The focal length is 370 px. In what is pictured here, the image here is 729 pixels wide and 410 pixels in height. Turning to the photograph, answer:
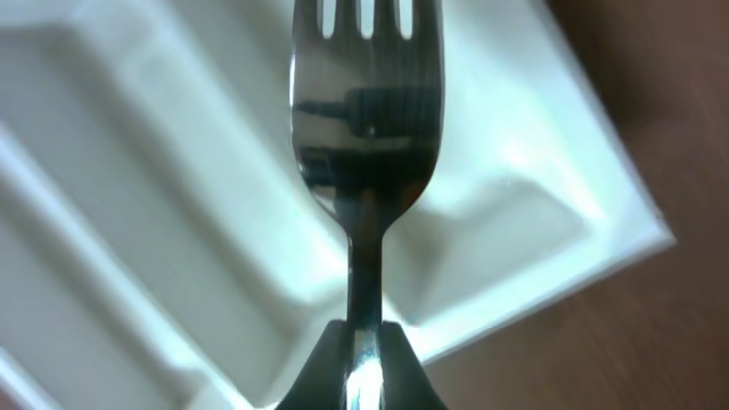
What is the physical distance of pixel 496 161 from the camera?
0.655 ft

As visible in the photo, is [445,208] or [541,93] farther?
[445,208]

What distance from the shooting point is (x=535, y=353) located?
228 mm

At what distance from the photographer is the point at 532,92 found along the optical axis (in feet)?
0.489

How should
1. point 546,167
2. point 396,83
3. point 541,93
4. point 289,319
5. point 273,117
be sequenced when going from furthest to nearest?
point 289,319 → point 273,117 → point 546,167 → point 541,93 → point 396,83

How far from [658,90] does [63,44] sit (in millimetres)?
317

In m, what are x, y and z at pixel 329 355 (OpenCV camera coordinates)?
(-0.006, 0.030, 0.072)

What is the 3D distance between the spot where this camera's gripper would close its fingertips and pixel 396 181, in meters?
0.042

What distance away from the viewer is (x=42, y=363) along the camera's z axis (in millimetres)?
220

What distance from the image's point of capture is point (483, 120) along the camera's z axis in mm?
195

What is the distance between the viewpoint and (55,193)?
18.2 centimetres

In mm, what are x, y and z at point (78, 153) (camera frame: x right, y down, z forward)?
(-154, -27, 199)

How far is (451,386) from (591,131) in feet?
0.585

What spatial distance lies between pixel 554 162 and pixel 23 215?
0.320m

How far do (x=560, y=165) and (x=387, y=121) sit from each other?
123 millimetres

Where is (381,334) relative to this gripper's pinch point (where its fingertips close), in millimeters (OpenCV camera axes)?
(5, -5, -11)

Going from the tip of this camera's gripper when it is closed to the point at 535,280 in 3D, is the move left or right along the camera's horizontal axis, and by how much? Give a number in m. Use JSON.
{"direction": "right", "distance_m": 0.078}

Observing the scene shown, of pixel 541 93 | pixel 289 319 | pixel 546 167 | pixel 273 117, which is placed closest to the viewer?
pixel 541 93

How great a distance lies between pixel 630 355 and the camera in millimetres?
222

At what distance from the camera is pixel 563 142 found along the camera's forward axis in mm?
159

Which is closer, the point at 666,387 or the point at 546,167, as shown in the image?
the point at 546,167

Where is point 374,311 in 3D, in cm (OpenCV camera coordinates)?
(0.3, 2.5, 8.7)

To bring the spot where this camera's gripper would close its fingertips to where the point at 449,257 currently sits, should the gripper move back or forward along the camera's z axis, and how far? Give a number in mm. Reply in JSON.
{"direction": "forward", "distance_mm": 112}

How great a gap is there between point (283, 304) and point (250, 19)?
167 mm

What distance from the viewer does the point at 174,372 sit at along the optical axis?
0.853 ft

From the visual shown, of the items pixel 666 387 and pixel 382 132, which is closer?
pixel 382 132

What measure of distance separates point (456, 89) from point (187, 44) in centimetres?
14.9
